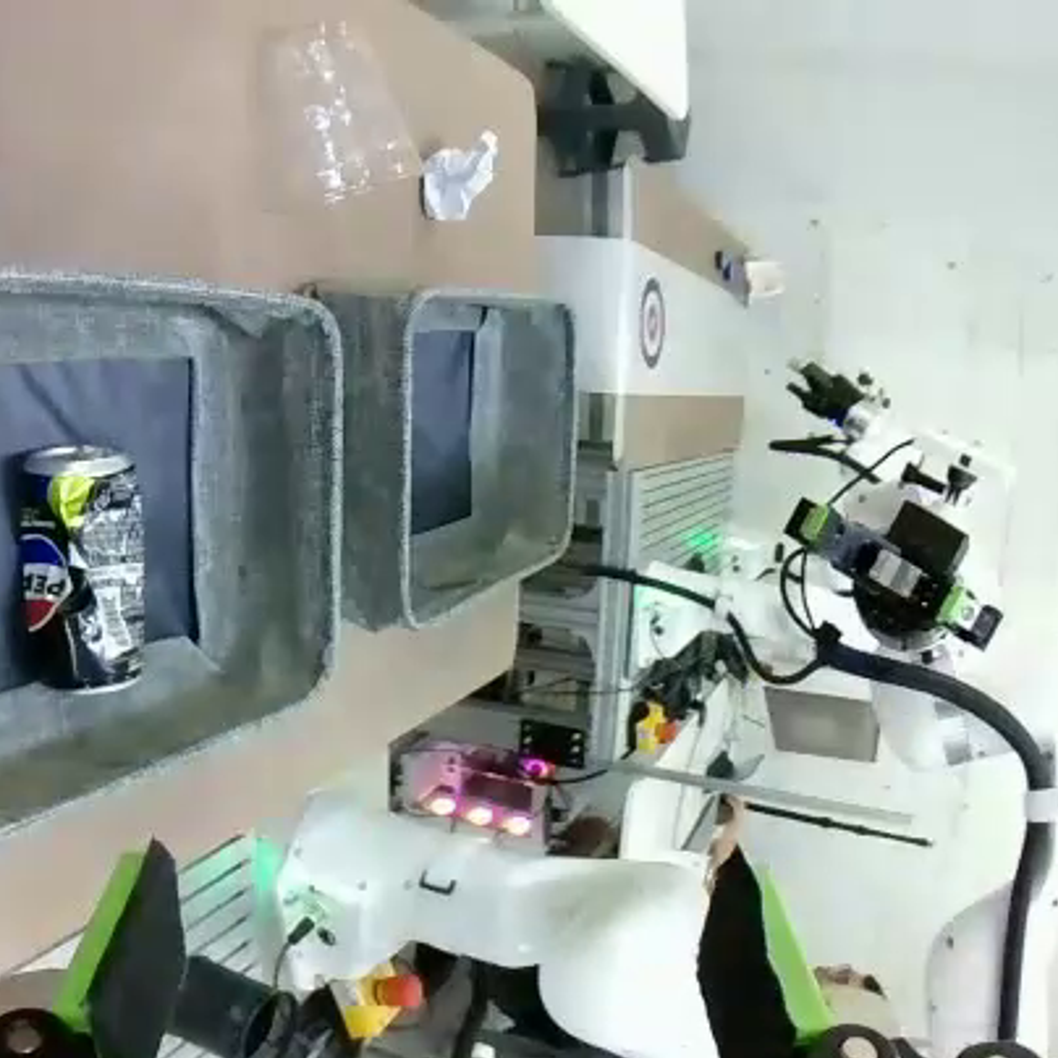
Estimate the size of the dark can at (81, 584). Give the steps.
Actual size ≈ 11.3 cm
Opposite edges: (81, 446), (81, 687)
Apparent size = 687 − 446 = 241 px
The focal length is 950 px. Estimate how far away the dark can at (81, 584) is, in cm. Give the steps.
Depth = focal length × actual size / apparent size = 950 × 11.3 / 241 = 44.5 cm
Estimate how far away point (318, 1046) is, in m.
0.992
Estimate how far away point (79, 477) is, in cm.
41.0
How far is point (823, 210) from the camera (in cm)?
270.0
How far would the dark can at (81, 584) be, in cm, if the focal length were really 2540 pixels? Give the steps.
Depth = focal length × actual size / apparent size = 2540 × 11.3 / 241 = 119.1 cm
